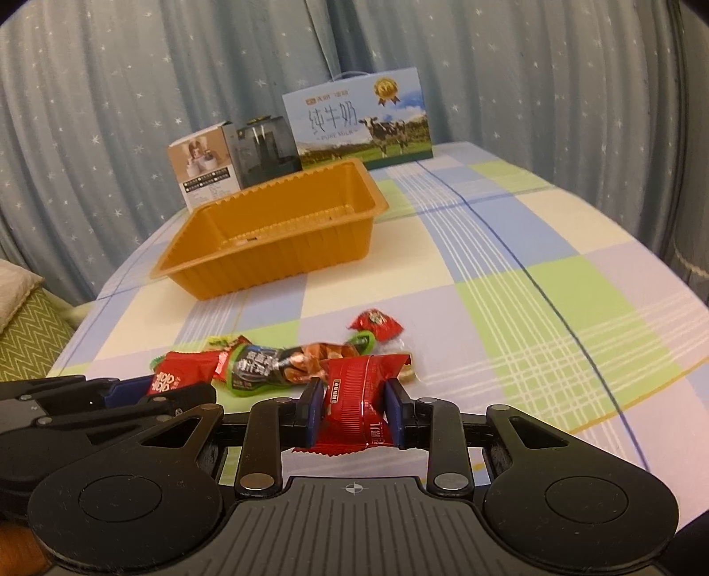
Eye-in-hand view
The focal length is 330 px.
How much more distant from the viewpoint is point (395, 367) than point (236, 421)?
6.4 cm

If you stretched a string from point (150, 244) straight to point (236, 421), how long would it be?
70.4 cm

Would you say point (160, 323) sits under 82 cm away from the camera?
yes

